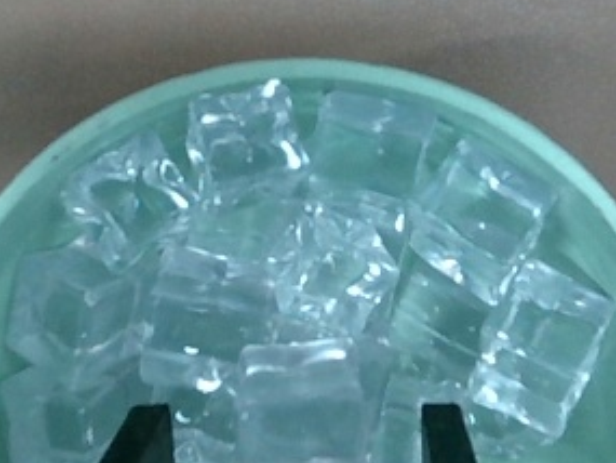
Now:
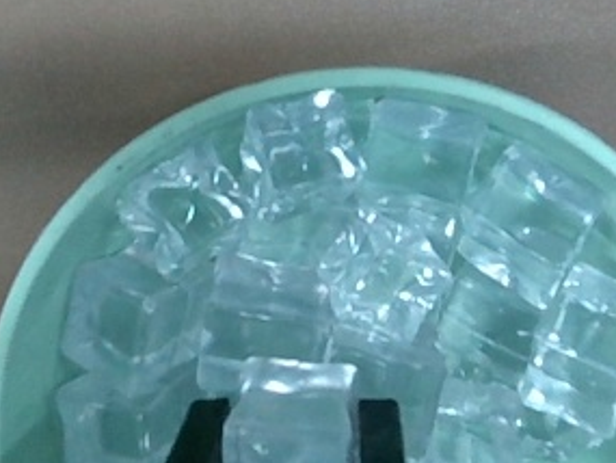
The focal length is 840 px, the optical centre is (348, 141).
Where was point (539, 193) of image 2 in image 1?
[491, 188]
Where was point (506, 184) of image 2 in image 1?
[458, 179]
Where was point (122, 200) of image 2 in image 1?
[66, 191]
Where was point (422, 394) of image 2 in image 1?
[370, 390]
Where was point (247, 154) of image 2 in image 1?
[191, 146]
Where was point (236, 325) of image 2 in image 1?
[181, 319]
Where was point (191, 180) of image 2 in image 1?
[136, 172]
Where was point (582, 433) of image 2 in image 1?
[533, 432]
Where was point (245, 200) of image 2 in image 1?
[189, 192]
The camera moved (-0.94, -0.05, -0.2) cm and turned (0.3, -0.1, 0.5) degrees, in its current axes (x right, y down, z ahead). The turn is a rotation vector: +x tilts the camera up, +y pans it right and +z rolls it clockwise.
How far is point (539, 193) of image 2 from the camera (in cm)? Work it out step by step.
Match in image 1: (491, 188)
Lens distortion: small
With the camera's turn undone = (491, 188) rotated by (-0.3, 0.1, -0.5) degrees = (493, 191)
Disparity in x = 493 - 539 = -46 px
Pixels from centre = 493 - 348 = 145 px
Depth = (focal length * move right - pixels from centre * move ahead) / disparity = (840 * (-0.94) - 145 * (-0.2)) / (-46) = (-789.6 - (-29)) / (-46) = -760.6 / (-46) = 16.5 cm
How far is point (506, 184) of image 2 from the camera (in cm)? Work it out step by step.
Match in image 1: (458, 179)
Lens distortion: small
With the camera's turn undone = (458, 179) rotated by (-0.3, 0.1, -0.5) degrees = (460, 182)
Disparity in x = 460 - 506 = -46 px
Pixels from centre = 460 - 348 = 112 px
Depth = (focal length * move right - pixels from centre * move ahead) / disparity = (840 * (-0.94) - 112 * (-0.2)) / (-46) = (-789.6 - (-22.4)) / (-46) = -767.2 / (-46) = 16.7 cm
